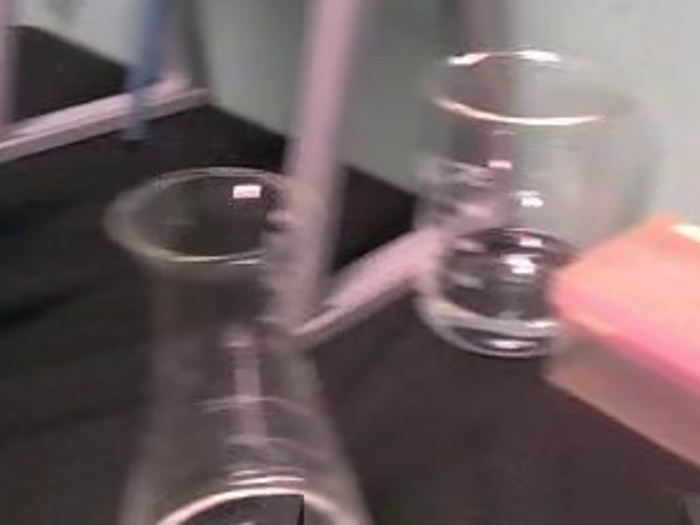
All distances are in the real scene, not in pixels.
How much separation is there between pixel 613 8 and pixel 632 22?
0.039 ft

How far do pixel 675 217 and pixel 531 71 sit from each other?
0.326 ft

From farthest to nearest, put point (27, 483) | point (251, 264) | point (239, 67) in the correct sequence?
point (239, 67) > point (27, 483) > point (251, 264)

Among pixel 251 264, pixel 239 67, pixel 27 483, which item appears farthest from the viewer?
pixel 239 67

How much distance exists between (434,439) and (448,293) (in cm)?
7.3

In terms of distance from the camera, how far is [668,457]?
14.11 inches

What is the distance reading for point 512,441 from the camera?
0.370 meters

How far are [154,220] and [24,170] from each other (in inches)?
15.34

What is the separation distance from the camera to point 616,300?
0.366 m

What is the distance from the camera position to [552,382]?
1.315 feet

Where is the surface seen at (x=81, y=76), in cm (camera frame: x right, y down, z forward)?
(-20.8, -14.6, 74.5)

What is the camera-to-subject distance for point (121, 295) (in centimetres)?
46.3

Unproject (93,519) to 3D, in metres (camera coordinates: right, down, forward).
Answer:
(-0.089, 0.090, 0.338)

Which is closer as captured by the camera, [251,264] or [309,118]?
[251,264]

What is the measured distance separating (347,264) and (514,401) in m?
0.134

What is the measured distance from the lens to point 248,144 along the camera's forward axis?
24.51 inches

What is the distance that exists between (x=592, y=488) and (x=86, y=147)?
410 millimetres

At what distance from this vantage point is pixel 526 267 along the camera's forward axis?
0.395m

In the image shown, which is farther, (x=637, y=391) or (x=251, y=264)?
(x=637, y=391)

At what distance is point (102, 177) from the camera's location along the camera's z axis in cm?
57.6

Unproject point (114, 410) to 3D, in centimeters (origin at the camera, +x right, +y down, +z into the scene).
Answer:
(-9.4, 6.0, 39.0)

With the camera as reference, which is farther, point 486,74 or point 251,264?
point 486,74

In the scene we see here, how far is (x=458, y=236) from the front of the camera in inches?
15.65
